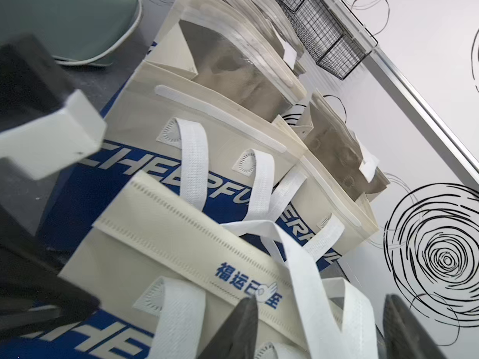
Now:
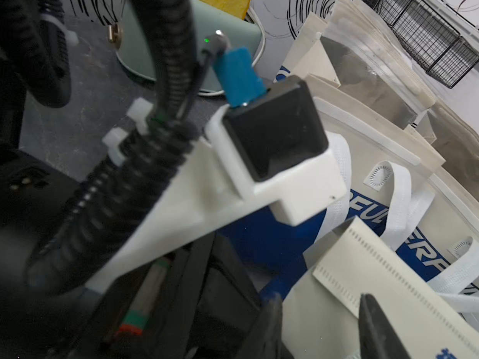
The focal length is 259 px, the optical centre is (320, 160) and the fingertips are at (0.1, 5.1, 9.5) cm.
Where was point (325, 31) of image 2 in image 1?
[185, 15]
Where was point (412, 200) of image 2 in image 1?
[281, 184]
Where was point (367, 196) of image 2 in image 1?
[238, 181]
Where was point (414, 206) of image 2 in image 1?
[284, 189]
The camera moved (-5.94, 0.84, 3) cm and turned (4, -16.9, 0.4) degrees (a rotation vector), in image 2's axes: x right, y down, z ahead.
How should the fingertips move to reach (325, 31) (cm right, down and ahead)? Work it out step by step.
In image 1: (185, 15)
Lens distortion: small
Without the rotation = (185, 15) rotated by (-4, 16.9, -0.4) degrees = (273, 51)
Shift in x = 273 - 325 = -52 px
Pixels from centre = 273 - 320 = -47 px
Depth = (focal length * move right - pixels from centre * move ahead) / shift = (259 * (-5.94) - (-47) * 3) / (-52) = (-1538.46 - (-141)) / (-52) = -1397.46 / (-52) = 26.9 cm
Right of the camera: about 0.5 cm
Down from the camera: about -12.5 cm
Offset = (right, down, depth) - fingertips = (0.5, -12.5, 26.9) - (0.1, 5.1, 9.5) = (0.4, -17.6, 17.4) cm
Between the fingers? no
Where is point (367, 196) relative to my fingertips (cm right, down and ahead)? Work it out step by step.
In image 1: (238, 181)
Lens distortion: small
Without the rotation = (238, 181) rotated by (-4, 16.9, -0.4) degrees = (317, 198)
Shift in x = 317 - 367 = -50 px
Pixels from centre = 317 - 320 = -3 px
Depth = (focal length * move right - pixels from centre * move ahead) / shift = (259 * (-5.94) - (-3) * 3) / (-50) = (-1538.46 - (-9)) / (-50) = -1529.46 / (-50) = 30.6 cm
Right of the camera: about 5.6 cm
Down from the camera: about 4.0 cm
Offset = (right, down, depth) - fingertips = (5.6, 4.0, 30.6) - (0.1, 5.1, 9.5) = (5.5, -1.1, 21.1) cm
Between the fingers? no
